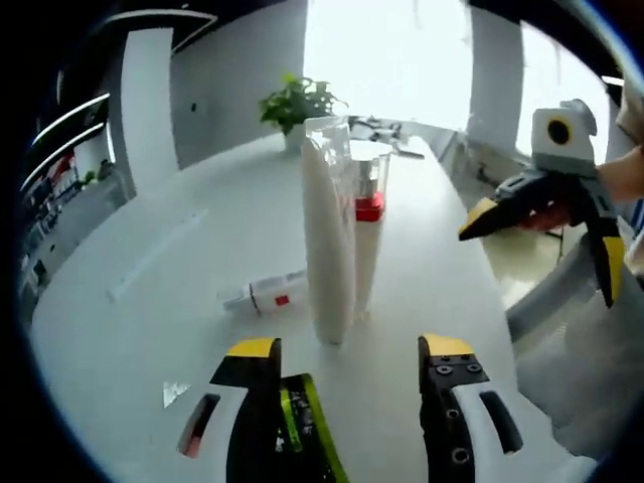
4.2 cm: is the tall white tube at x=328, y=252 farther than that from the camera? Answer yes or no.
yes
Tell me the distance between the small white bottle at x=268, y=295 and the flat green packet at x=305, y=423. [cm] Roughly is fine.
13 cm
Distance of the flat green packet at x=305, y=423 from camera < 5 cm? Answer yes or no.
no
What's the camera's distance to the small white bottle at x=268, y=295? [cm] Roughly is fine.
20 cm
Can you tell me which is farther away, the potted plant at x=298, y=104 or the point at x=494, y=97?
the point at x=494, y=97
